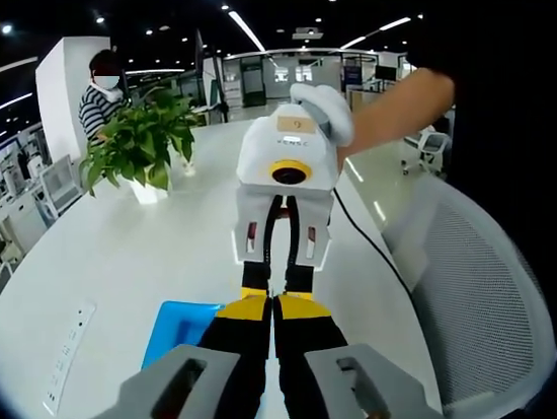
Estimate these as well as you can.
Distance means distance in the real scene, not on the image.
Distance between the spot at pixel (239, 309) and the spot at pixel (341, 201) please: The spot at pixel (239, 309) and the spot at pixel (341, 201) are 18.8 inches apart.
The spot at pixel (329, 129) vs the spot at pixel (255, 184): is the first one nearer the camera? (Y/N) Y
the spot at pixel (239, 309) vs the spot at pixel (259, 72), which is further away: Comparing the spot at pixel (239, 309) with the spot at pixel (259, 72), the object at greater depth is the spot at pixel (259, 72).
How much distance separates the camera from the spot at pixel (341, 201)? The distance between the camera and the spot at pixel (341, 201) comes out to 20.7 inches.
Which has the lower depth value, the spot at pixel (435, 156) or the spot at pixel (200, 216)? In this photo, of the spot at pixel (435, 156) and the spot at pixel (200, 216), the one closer to the camera is the spot at pixel (200, 216).
